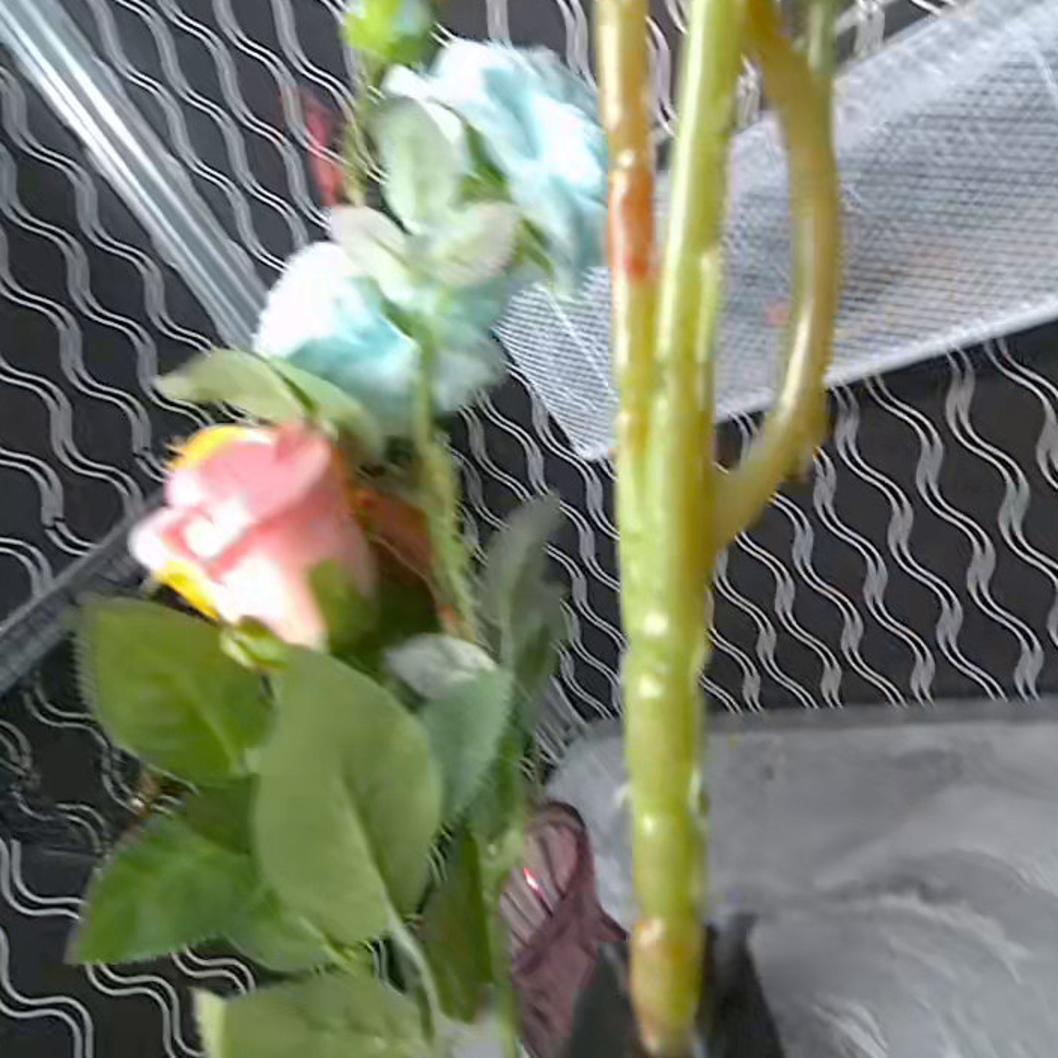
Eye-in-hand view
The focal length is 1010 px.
**Can you tell how far the pink bloom at <240, 538> is from the camera? Use a full sentence.**
The camera sees the pink bloom at <240, 538> at a depth of 23.1 cm.

**Determine the physical width of the pink bloom at <240, 538>. Use a full sentence.**
The real width of the pink bloom at <240, 538> is roughly 5.3 cm.

